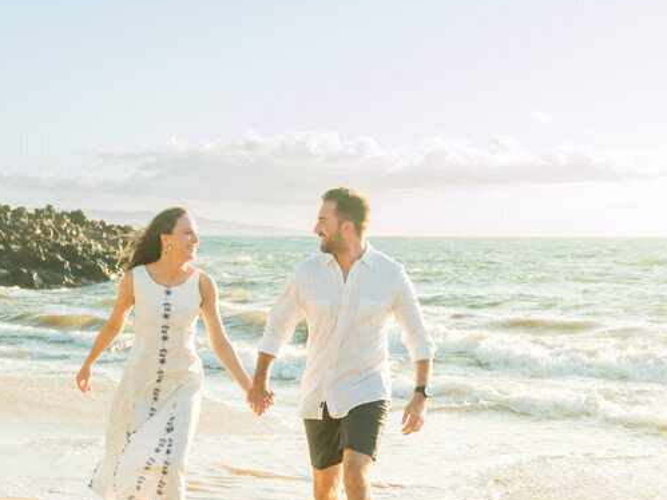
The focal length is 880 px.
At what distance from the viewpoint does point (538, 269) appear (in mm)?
44032

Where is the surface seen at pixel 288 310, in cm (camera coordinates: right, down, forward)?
(-27, 35, 496)

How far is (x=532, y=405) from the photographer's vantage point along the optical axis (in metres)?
11.3

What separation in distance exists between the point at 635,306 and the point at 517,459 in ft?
57.6

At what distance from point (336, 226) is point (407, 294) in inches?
21.1

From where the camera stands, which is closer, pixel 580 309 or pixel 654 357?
pixel 654 357

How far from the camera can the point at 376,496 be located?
6.87 metres

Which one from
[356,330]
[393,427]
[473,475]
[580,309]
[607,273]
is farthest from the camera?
[607,273]

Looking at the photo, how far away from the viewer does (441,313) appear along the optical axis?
23.7 meters

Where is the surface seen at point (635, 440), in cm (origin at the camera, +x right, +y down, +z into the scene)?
(317, 204, 977)

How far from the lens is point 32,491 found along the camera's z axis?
6.46m

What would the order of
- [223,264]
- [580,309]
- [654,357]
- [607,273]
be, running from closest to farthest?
[654,357], [580,309], [607,273], [223,264]

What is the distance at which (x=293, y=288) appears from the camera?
196 inches

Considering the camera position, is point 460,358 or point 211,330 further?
point 460,358

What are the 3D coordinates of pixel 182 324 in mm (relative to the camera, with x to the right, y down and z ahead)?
(-851, 420, 4844)

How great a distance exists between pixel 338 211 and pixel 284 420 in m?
5.62

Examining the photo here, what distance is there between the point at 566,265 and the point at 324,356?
147 ft

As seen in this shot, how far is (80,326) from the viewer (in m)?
19.8

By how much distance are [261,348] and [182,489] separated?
36.1 inches

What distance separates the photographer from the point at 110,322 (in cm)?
532

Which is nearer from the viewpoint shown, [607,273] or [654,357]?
[654,357]

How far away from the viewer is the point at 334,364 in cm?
477

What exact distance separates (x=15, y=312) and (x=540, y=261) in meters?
36.7
